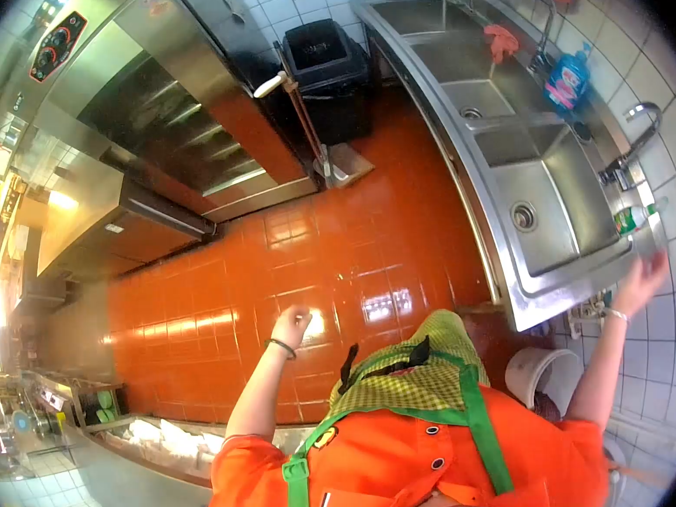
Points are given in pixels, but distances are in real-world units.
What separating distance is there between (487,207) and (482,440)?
0.511 metres

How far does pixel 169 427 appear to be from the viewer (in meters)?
1.127

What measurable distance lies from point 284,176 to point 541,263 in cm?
118.3

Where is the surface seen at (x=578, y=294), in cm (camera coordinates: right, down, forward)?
(61.2, 9.2, 46.2)

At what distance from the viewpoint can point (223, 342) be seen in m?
1.415

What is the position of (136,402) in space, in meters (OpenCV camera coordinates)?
(-1.515, 1.115, 1.338)

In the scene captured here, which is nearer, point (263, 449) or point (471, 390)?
point (471, 390)

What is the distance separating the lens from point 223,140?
0.911m

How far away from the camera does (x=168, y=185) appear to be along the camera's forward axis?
102.3cm

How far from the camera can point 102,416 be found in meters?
1.108

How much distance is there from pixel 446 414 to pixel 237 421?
0.315m

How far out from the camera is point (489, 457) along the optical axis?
14.7cm

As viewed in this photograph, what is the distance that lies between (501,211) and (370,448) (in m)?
0.571

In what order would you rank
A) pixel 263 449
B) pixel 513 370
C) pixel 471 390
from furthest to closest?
pixel 513 370 > pixel 263 449 > pixel 471 390

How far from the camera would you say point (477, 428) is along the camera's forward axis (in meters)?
0.179

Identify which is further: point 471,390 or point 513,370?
point 513,370

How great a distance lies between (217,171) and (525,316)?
3.930 ft

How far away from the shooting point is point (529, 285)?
488mm

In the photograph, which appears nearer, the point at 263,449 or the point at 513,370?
the point at 263,449

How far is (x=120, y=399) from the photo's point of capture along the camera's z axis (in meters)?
1.287

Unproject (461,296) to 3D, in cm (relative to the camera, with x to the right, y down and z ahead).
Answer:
(59.6, 20.3, 117.9)

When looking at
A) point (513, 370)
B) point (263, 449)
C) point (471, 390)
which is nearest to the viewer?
point (471, 390)

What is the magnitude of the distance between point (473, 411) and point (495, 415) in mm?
24
